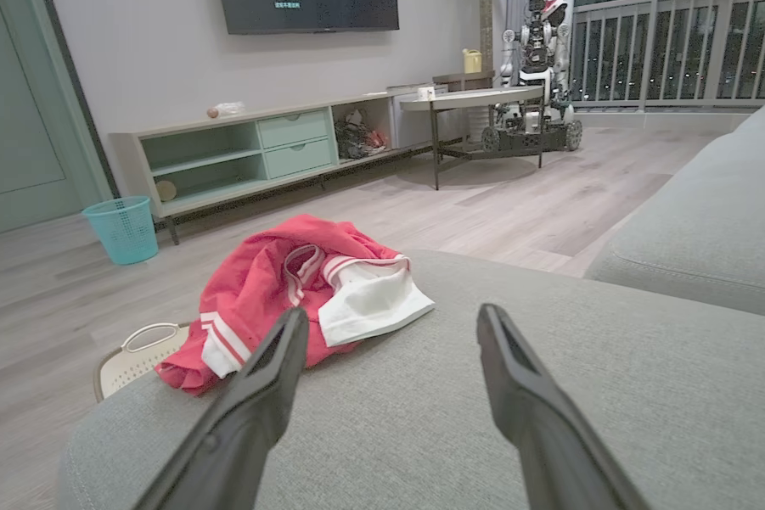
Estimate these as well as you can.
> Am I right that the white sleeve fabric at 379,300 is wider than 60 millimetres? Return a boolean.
True
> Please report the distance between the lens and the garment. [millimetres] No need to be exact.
411
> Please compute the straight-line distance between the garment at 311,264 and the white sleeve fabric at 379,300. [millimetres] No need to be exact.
79
